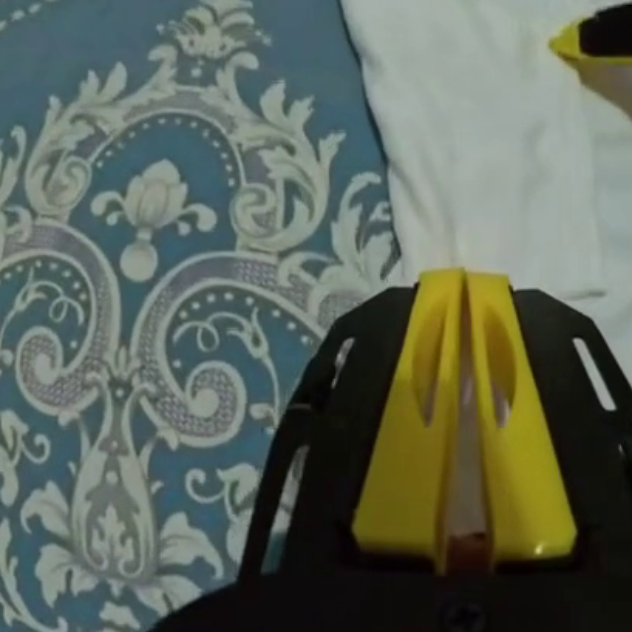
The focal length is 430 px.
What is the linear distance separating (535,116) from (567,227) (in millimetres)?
110

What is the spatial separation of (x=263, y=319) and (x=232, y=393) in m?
0.050

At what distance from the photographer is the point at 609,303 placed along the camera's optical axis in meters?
0.270

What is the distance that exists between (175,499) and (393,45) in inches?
14.67

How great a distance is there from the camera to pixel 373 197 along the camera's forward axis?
30.4 centimetres

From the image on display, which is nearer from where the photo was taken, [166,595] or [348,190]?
[166,595]

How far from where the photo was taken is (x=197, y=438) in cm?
26.1

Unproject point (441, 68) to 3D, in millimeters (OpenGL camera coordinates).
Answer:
(94, 210, -320)

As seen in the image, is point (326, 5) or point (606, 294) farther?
point (326, 5)

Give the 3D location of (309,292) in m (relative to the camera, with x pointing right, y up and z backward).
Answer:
(-0.004, 0.015, -0.286)

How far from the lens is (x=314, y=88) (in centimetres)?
33.4

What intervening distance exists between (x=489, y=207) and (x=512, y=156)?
0.184ft

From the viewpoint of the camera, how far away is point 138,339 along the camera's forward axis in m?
0.278

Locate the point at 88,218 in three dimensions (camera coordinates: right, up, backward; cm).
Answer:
(-17.0, 6.6, -30.2)

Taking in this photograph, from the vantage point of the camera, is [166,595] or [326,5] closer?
[166,595]

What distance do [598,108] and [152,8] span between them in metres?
0.454

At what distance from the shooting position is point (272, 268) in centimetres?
29.1

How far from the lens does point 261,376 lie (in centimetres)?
27.1

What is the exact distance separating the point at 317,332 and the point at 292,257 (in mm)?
54

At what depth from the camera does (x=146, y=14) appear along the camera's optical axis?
364 millimetres

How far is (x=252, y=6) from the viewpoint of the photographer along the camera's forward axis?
0.364 m
